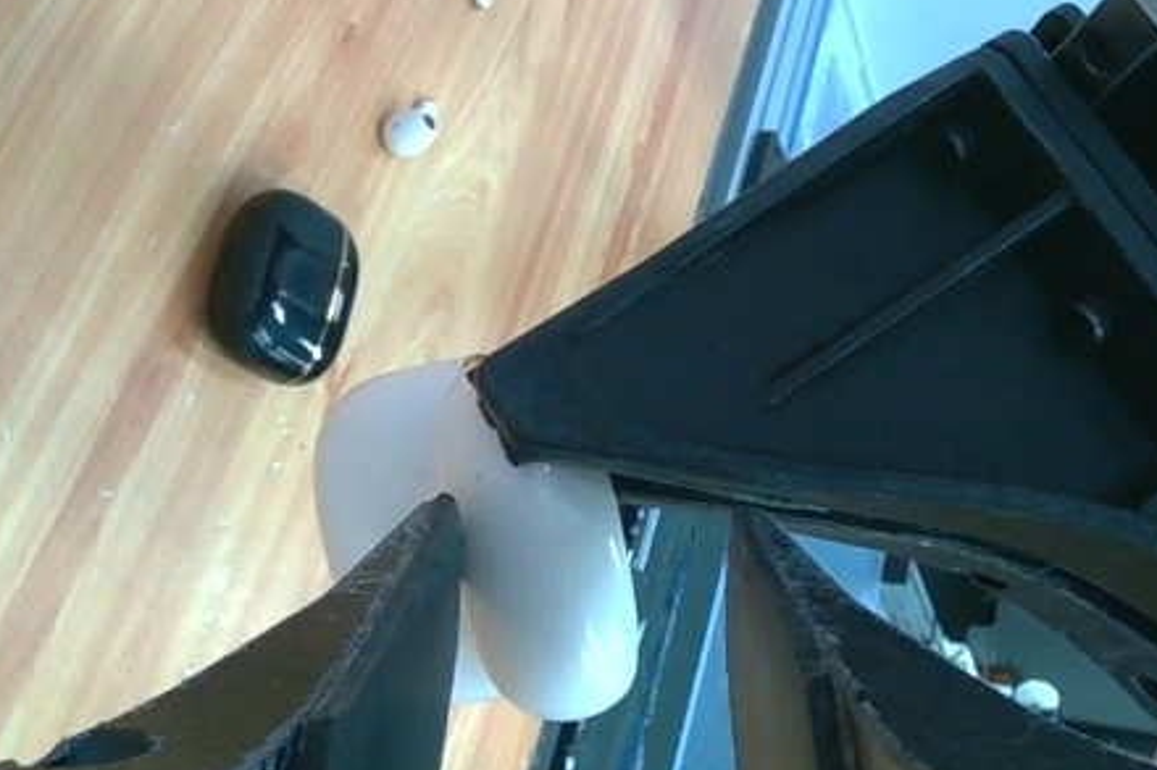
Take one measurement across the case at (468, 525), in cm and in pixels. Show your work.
Real size ~ 5.9 cm
Opposite edges: (342, 396), (627, 687)
Size in pixels = sqrt((627 - 342)**2 + (687 - 396)**2) = 407 px
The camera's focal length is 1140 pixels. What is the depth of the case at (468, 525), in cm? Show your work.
Distance from the camera = focal length * real size / size in pixels = 1140 * 5.9 / 407 = 16.5 cm
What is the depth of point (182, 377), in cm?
31.3
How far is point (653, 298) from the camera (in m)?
0.149
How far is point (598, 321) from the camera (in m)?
0.148
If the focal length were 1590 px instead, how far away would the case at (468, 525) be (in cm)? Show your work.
Distance from the camera = focal length * real size / size in pixels = 1590 * 5.9 / 407 = 23.0 cm
